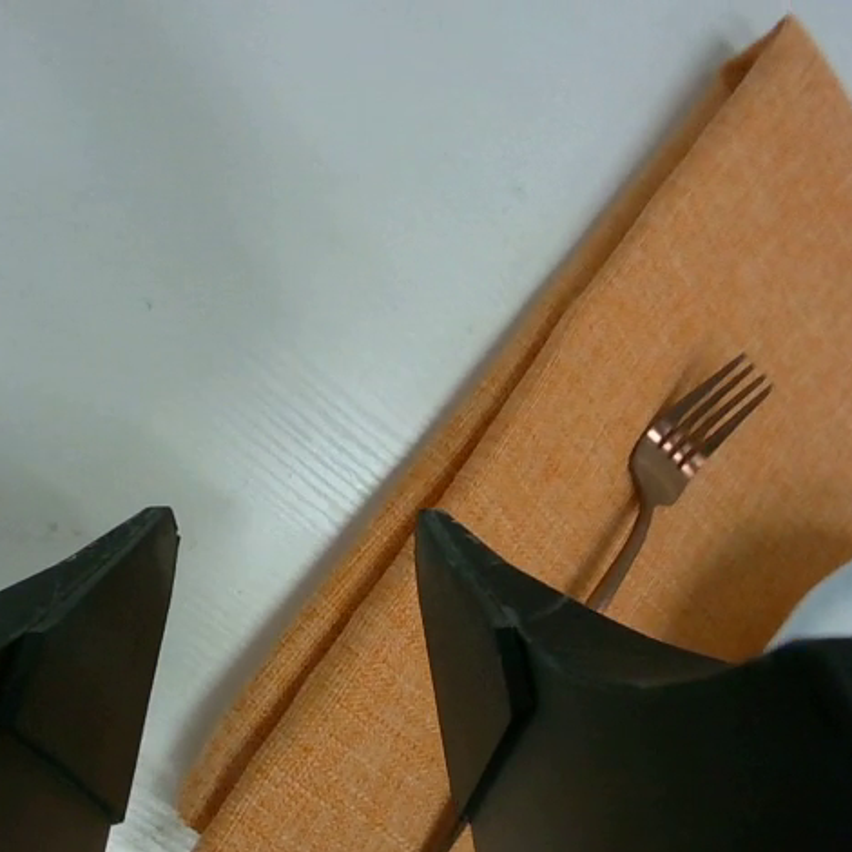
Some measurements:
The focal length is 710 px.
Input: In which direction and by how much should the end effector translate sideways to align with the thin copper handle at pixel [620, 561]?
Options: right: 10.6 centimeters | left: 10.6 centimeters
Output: right: 10.6 centimeters
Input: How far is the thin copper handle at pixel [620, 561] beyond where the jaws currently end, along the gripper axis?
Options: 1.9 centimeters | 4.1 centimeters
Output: 4.1 centimeters
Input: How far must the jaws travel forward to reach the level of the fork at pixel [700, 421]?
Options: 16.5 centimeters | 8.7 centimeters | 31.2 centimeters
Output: 8.7 centimeters
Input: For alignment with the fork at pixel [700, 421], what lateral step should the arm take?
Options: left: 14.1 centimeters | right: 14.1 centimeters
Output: right: 14.1 centimeters
